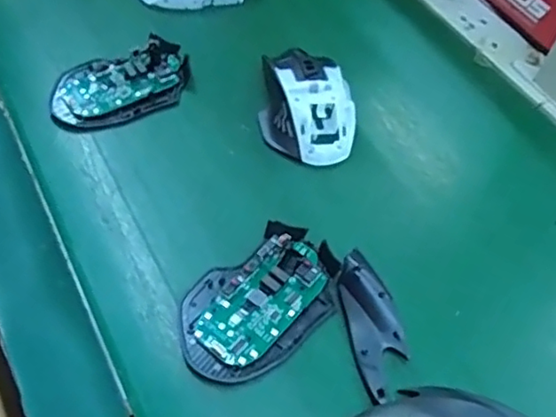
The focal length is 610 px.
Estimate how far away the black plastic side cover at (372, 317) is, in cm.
37.2
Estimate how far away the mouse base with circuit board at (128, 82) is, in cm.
48.4
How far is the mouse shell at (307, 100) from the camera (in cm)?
47.2
